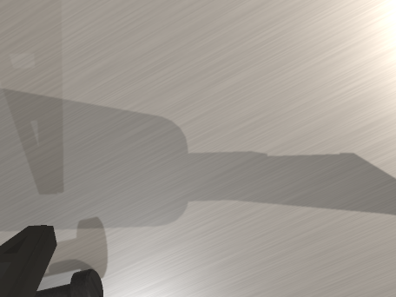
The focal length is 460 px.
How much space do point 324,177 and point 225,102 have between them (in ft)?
0.112

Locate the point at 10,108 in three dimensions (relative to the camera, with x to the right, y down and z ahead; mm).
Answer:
(-45, -10, 113)

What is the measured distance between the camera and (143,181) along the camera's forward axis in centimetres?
12.3

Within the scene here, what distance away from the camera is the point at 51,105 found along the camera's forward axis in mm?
113

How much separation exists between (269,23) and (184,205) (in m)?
0.053

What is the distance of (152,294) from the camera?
5.52 inches

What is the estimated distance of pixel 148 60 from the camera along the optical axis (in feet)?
0.355

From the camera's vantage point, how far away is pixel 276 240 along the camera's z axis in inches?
5.18

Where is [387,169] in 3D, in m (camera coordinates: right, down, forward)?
(0.050, 0.005, 0.121)

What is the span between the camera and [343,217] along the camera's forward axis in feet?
0.421

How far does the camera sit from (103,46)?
107 mm

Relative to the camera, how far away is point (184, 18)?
10.4 cm

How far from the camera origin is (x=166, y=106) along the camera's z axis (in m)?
0.113

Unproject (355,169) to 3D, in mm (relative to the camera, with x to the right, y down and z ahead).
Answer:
(42, 6, 121)
